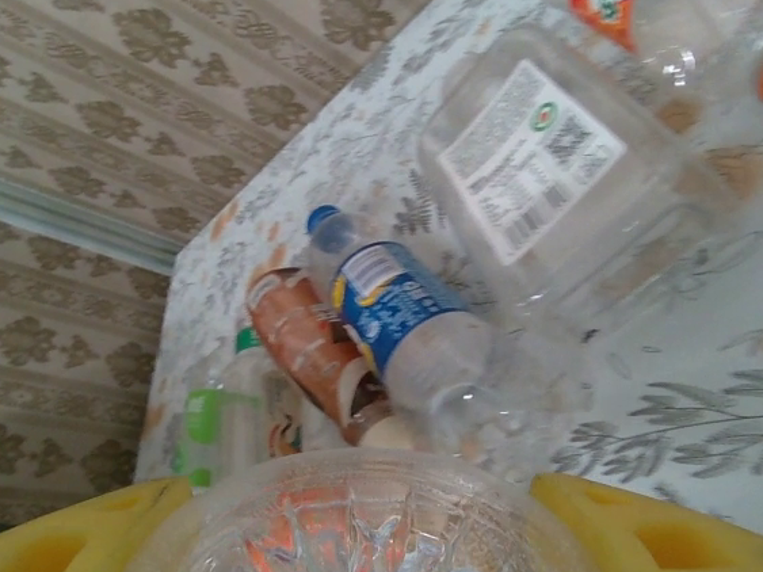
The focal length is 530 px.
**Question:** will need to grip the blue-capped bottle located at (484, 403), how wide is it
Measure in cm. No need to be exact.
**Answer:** Roughly 5 cm.

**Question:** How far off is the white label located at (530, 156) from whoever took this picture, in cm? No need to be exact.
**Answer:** It's about 22 cm away.

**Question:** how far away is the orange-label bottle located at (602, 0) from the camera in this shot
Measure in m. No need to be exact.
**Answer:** Roughly 0.21 m.

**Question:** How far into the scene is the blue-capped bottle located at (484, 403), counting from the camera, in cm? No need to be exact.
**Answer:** Close to 22 cm.

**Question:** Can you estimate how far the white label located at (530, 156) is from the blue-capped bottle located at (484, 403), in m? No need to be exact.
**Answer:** About 0.10 m apart.

